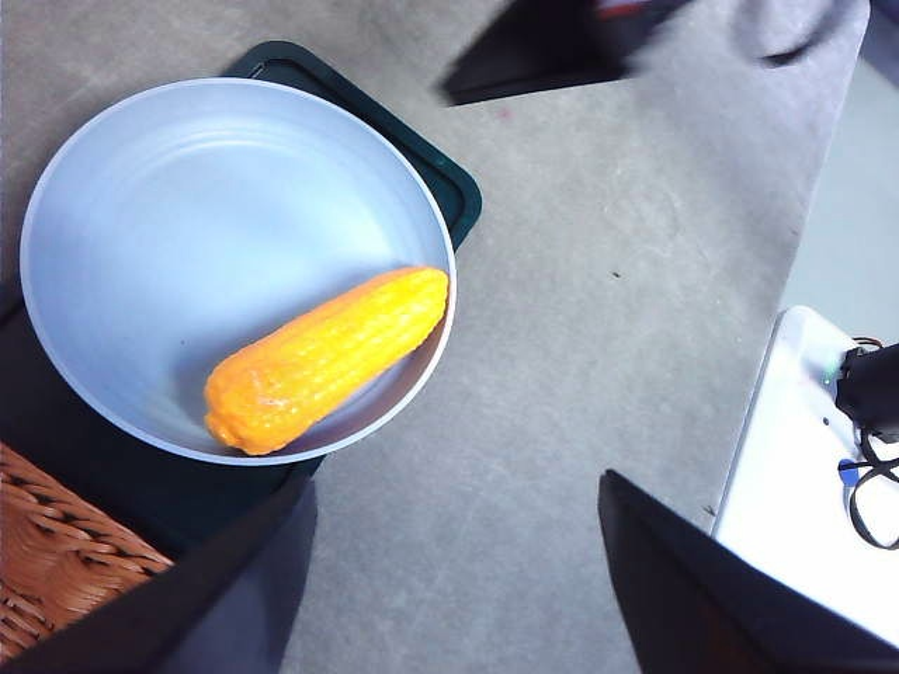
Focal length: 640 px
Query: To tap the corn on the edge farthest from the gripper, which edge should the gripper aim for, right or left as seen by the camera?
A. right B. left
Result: B.
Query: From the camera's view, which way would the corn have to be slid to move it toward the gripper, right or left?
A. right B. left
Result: A.
